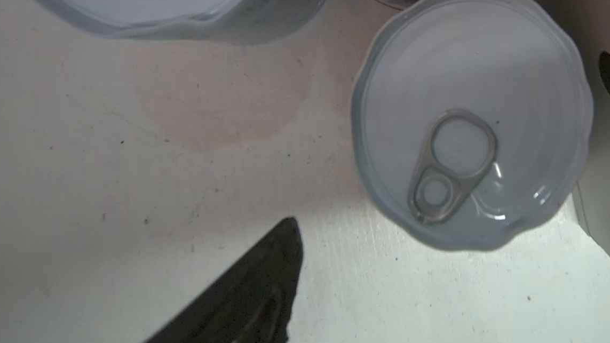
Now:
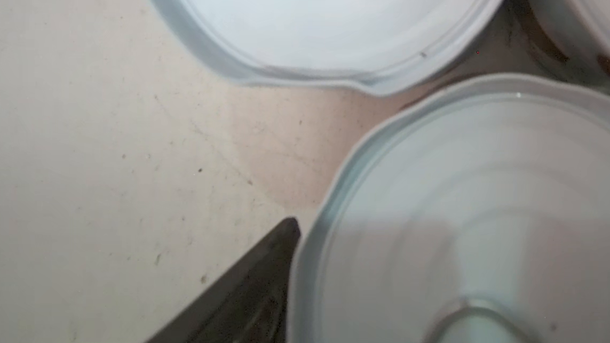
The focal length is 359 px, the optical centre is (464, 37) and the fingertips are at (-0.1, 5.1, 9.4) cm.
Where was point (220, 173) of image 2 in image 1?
[140, 140]
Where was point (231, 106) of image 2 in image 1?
[136, 87]
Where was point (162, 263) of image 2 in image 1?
[108, 219]
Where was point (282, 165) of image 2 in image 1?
[191, 121]
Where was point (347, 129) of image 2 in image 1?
[237, 82]
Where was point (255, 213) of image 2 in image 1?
[177, 162]
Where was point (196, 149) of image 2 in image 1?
[114, 127]
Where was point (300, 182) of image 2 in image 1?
[209, 130]
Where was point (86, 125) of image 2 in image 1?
[8, 131]
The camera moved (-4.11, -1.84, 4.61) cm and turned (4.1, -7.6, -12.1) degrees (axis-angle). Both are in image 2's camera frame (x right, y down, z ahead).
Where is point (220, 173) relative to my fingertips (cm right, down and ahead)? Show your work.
In image 1: (140, 140)
Lens distortion: small
Without the rotation = (140, 140) rotated by (-4.1, 7.6, 12.1) degrees = (198, 96)
Disparity in y = 96 - 173 = -77 px
Pixels from centre = 96 - 37 = 59 px
Depth = (focal length * move down - pixels from centre * move ahead) / disparity = (359 * (-1.84) - 59 * 4.61) / (-77) = (-660.56 - 271.99) / (-77) = -932.55 / (-77) = 12.1 cm
Right of the camera: about -8.3 cm
Down from the camera: about 4.3 cm
From the fingertips = (right, down, depth) - fingertips = (-8.3, 4.3, 12.1) - (-0.1, 5.1, 9.4) = (-8.2, -0.8, 2.7) cm
Between the fingers? no
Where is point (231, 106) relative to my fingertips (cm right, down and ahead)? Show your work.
In image 1: (136, 87)
Lens distortion: small
Without the rotation = (136, 87) rotated by (-4.1, 7.6, 12.1) degrees = (207, 48)
Disparity in y = 48 - 106 = -58 px
Pixels from centre = 48 - 37 = 11 px
Depth = (focal length * move down - pixels from centre * move ahead) / disparity = (359 * (-1.84) - 11 * 4.61) / (-58) = (-660.56 - 50.71) / (-58) = -711.27 / (-58) = 12.3 cm
Right of the camera: about -8.0 cm
Down from the camera: about 2.2 cm
From the fingertips = (right, down, depth) - fingertips = (-8.0, 2.2, 12.3) - (-0.1, 5.1, 9.4) = (-7.9, -2.9, 2.9) cm
Between the fingers? no
